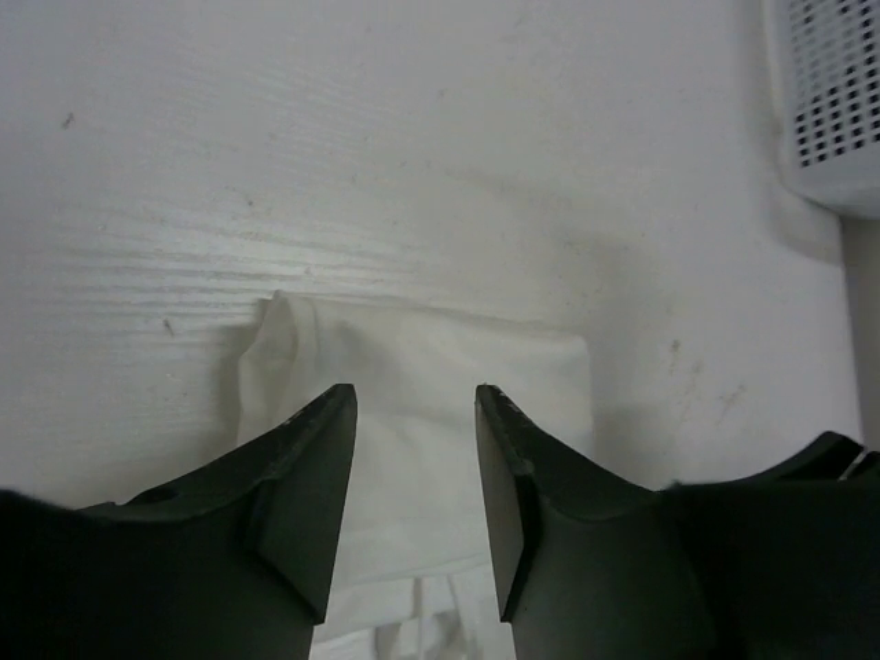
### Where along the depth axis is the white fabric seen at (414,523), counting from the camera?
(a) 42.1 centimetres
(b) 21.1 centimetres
b

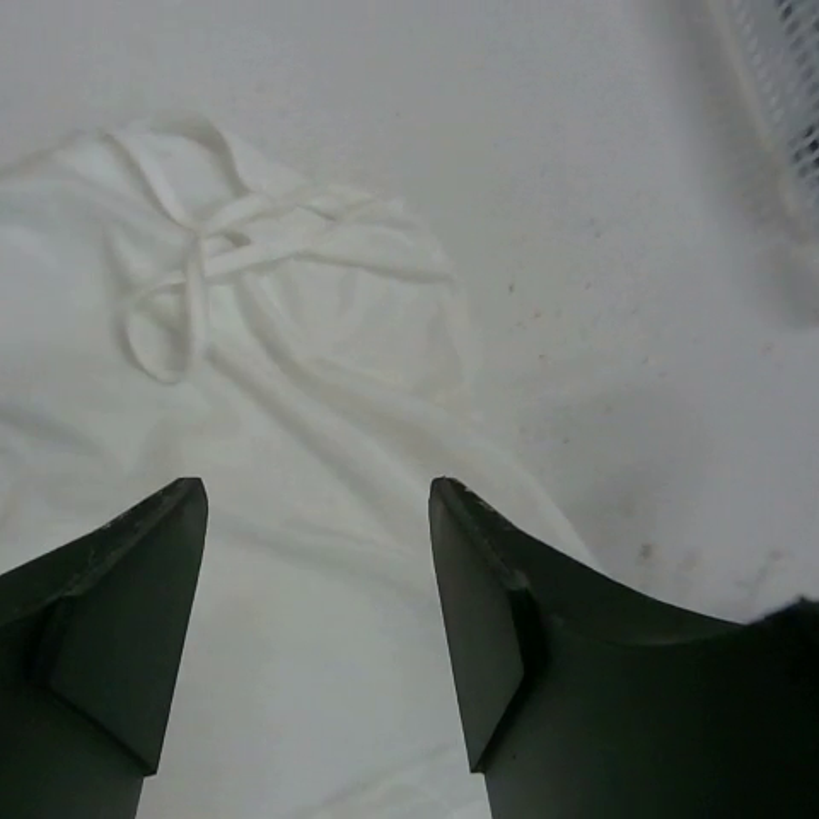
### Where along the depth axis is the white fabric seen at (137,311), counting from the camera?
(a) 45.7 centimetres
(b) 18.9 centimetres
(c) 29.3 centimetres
c

